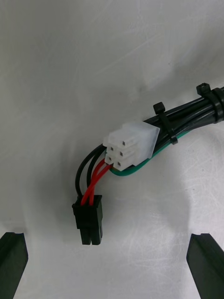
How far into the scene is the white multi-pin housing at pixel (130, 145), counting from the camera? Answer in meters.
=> 0.063 m
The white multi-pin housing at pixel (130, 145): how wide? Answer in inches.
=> 0.7 in
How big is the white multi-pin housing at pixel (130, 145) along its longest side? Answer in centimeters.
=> 2.5 cm
